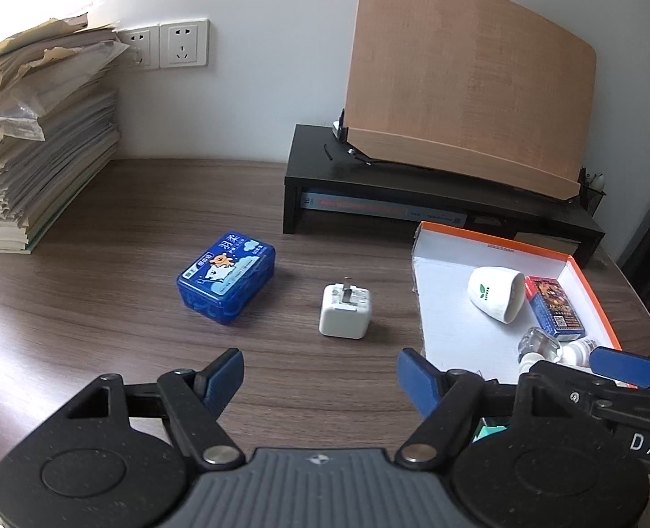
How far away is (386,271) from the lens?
37.0 centimetres

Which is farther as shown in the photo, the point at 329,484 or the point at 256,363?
the point at 256,363

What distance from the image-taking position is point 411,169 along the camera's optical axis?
408 millimetres

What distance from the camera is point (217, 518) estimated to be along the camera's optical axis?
4.0 centimetres

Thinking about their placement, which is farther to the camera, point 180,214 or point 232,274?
point 180,214

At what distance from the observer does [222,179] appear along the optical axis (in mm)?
489

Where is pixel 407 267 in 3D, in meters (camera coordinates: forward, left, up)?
(0.380, -0.095, -0.004)

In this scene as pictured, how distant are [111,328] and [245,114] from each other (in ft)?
1.306

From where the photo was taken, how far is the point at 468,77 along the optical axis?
0.359 m

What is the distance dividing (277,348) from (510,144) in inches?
15.84

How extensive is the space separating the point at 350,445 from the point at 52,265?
0.383 metres

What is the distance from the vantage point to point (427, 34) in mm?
335

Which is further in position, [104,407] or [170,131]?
[170,131]

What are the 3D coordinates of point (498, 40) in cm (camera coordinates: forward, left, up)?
(33.2, -23.3, 30.2)

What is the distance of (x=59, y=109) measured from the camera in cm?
33.1

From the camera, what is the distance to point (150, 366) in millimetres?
243

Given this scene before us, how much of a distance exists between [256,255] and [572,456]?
295 millimetres
